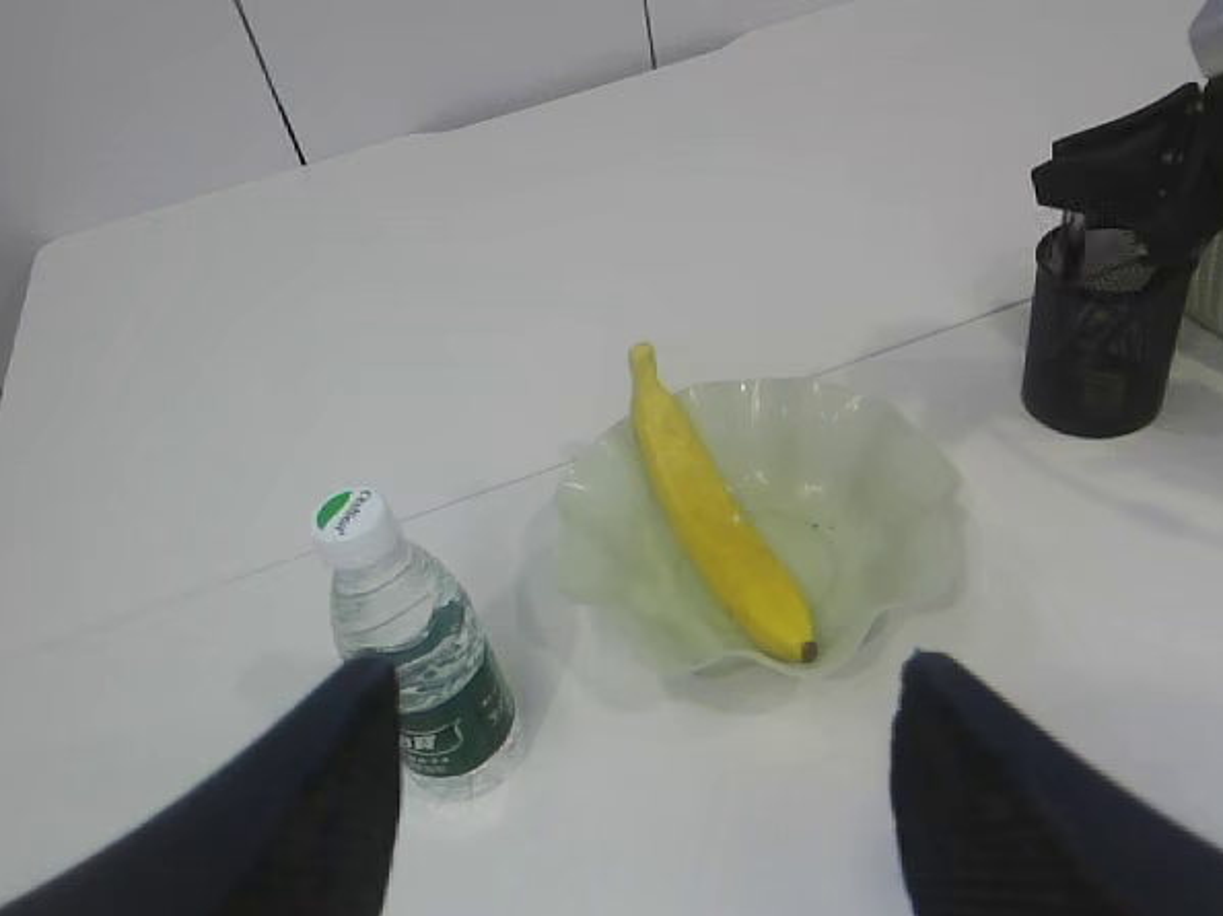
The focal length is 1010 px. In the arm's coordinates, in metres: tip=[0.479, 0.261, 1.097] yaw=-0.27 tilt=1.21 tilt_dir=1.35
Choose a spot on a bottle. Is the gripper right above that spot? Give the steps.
Bottle: pixel (414, 670)
Where the gripper would land: below the image
Gap right in the image ≈ -0.122 m
Gap up in the image ≈ 0.187 m
Image right, in the arm's axes = (cos(yaw), sin(yaw)) = (cos(-0.27), sin(-0.27)) = (0.964, -0.267)
Image up, in the arm's axes = (-sin(yaw), cos(yaw)) = (0.267, 0.964)
Move = gap right · image right + gap up · image up = -0.122 · (0.964, -0.267) + 0.187 · (0.267, 0.964) = (-0.068, 0.213) m
Target = tip + move = (0.479, 0.261) + (-0.068, 0.213) = (0.411, 0.474) m
Length of the move = √((-0.068)² + 0.213²) = 0.224 m
Lined up (within 0.02 m)? 0.224 ≥ 0.02, so no
